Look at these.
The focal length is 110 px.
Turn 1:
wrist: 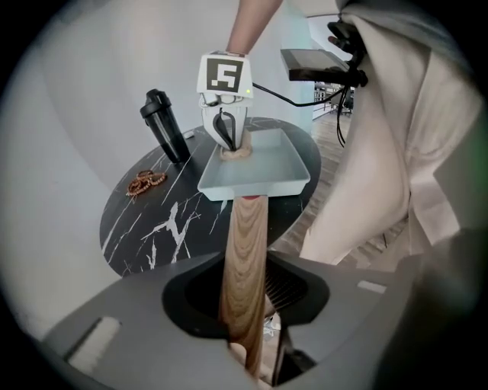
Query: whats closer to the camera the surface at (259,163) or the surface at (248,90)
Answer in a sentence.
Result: Comparing the surface at (259,163) and the surface at (248,90), the smaller distance from the camera belongs to the surface at (248,90).
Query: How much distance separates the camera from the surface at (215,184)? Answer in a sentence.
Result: Seen from the camera, the surface at (215,184) lies at a depth of 21 centimeters.
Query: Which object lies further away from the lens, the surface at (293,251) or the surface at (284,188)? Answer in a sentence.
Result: Of the surface at (293,251) and the surface at (284,188), the one sitting further away is the surface at (293,251).
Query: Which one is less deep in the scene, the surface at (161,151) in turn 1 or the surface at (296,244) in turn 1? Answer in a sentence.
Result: In the depth comparison of the surface at (161,151) in turn 1 and the surface at (296,244) in turn 1, the closer one is the surface at (161,151) in turn 1.
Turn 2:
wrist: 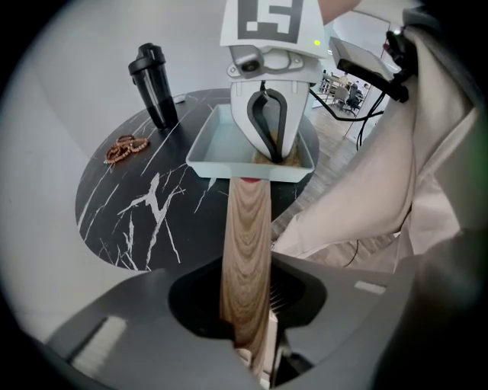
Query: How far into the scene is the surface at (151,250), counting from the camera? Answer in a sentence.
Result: The distance from the camera to the surface at (151,250) is 11 centimeters.
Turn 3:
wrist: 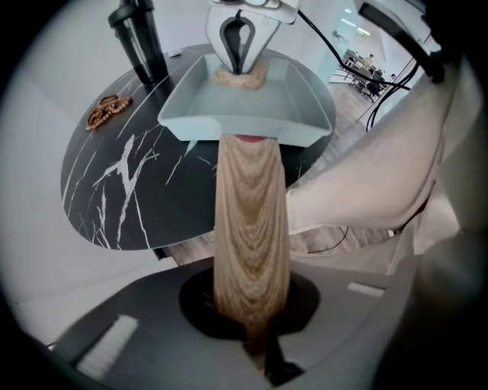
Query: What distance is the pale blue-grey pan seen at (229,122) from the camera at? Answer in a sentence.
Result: From where the picture was taken, the pale blue-grey pan seen at (229,122) is about 10 centimeters away.
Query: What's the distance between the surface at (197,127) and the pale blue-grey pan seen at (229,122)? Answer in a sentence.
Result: The straight-line distance between the surface at (197,127) and the pale blue-grey pan seen at (229,122) is 3 centimeters.
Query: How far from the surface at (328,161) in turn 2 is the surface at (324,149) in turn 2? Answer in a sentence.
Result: The Euclidean distance from the surface at (324,149) in turn 2 to the surface at (328,161) in turn 2 measures 23 centimeters.
